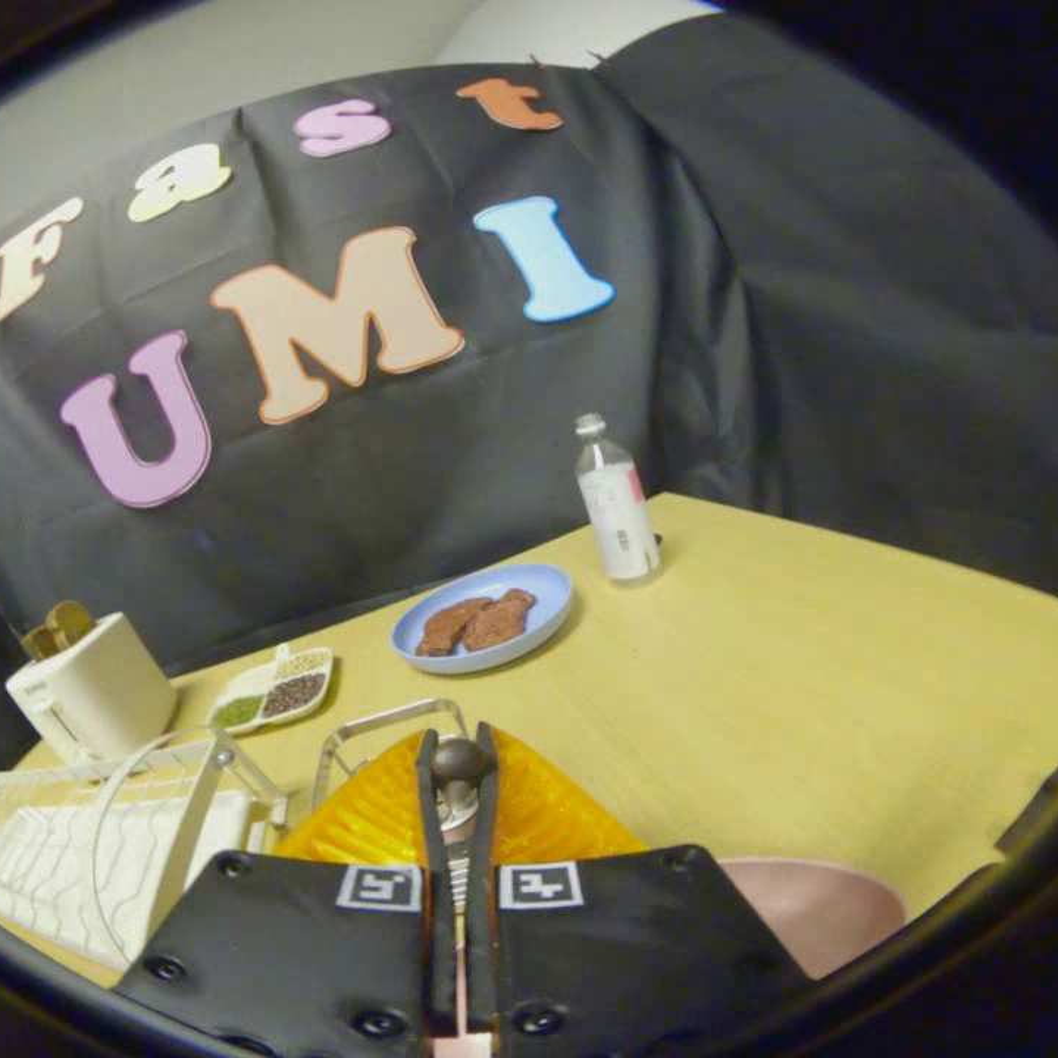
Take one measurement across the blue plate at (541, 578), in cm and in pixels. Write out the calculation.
Actual span ≈ 20.6 cm
Opposite edges: (396, 649), (572, 591)
Apparent span = sqrt((572 - 396)^2 + (649 - 591)^2) = 185 px
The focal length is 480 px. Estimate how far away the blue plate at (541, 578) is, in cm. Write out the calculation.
Distance from the camera = focal length * actual span / apparent span = 480 * 20.6 / 185 = 53.4 cm
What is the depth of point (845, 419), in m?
0.619
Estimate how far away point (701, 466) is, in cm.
82.0
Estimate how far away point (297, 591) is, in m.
0.812
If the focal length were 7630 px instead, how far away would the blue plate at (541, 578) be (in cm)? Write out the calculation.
Distance from the camera = focal length * actual span / apparent span = 7630 * 20.6 / 185 = 849.6 cm
